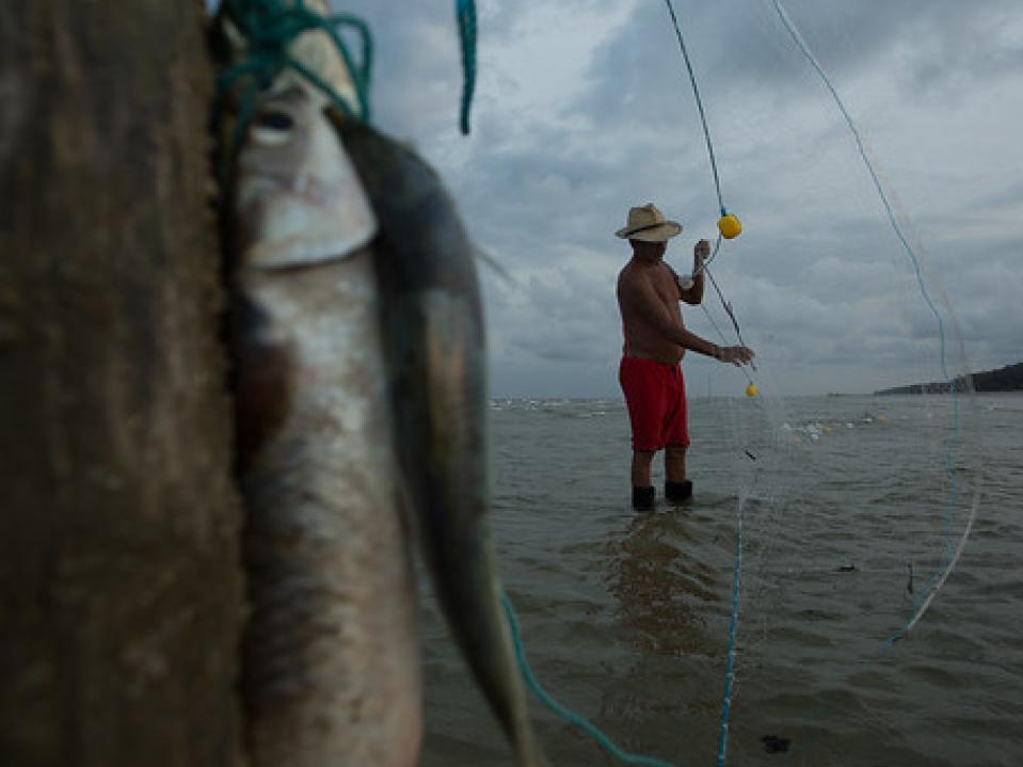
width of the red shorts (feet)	1.1
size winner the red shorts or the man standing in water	man standing in water
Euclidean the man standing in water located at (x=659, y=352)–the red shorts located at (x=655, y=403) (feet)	0.9
